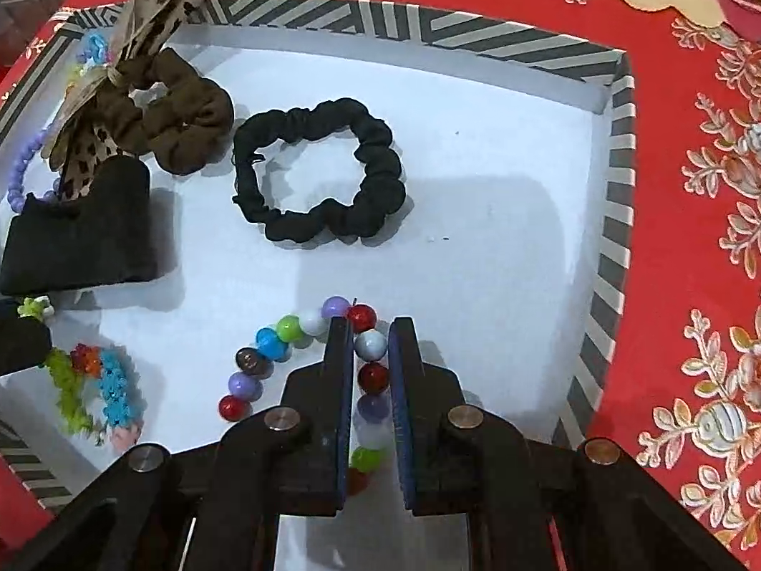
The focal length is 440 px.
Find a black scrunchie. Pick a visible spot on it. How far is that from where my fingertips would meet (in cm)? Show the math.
Where the fingertips would meet: pixel (366, 341), depth ~ 12.9 cm
Black scrunchie: pixel (379, 198), depth ~ 15.3 cm
Forward = object depth - fingertip depth = 15.3 - 12.9 = 2.4 cm
Right of the fingertips ~ 0.5 cm
Down from the fingertips ~ -4.4 cm
Total distance = sqrt(forward**2 + right**2 + down**2) = sqrt(2.4**2 + 0.5**2 + (-4.4)**2) = 5.0 cm
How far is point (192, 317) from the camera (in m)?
0.16
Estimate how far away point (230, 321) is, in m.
0.16
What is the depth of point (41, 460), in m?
0.14
